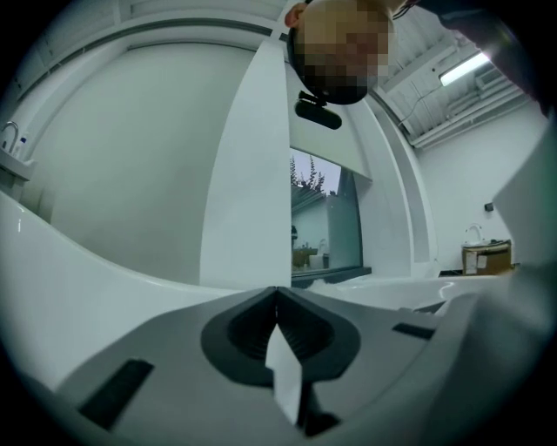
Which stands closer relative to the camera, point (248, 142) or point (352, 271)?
point (248, 142)

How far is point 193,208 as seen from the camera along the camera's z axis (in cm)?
39.7

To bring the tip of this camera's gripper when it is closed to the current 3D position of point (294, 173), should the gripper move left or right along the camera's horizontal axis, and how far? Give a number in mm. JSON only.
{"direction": "right", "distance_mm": 91}

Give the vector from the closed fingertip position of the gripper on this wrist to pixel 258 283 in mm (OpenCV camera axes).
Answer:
(-54, 82, 160)

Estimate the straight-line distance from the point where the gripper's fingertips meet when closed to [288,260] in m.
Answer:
0.205

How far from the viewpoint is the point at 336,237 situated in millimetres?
943

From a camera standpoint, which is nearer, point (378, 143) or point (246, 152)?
point (246, 152)

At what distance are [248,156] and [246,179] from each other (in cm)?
7.2

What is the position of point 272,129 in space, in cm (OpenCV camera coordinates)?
(-2.1, -30.7, 38.2)

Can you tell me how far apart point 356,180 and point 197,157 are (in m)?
1.140

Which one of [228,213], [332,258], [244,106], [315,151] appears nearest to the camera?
[228,213]

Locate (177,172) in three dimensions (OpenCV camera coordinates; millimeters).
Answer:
(-370, -182, 389)

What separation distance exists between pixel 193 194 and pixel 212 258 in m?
0.280

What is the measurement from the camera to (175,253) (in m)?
0.348

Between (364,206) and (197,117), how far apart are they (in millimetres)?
1214

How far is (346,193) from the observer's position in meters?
1.055

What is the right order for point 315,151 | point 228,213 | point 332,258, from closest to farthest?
point 228,213, point 315,151, point 332,258

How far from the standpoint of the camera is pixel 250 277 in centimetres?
26.9

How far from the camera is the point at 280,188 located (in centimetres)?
34.8

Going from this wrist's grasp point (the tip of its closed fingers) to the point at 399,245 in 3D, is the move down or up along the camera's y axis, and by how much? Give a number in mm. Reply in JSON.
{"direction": "down", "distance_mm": 99}

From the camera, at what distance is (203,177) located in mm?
427

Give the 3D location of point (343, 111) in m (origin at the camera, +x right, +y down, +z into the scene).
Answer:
(0.645, -1.120, 1.009)

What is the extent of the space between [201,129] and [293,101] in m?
0.673

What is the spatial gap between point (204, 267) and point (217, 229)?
0.276ft

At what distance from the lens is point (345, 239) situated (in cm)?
97.5

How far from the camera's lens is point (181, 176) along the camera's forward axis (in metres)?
0.393
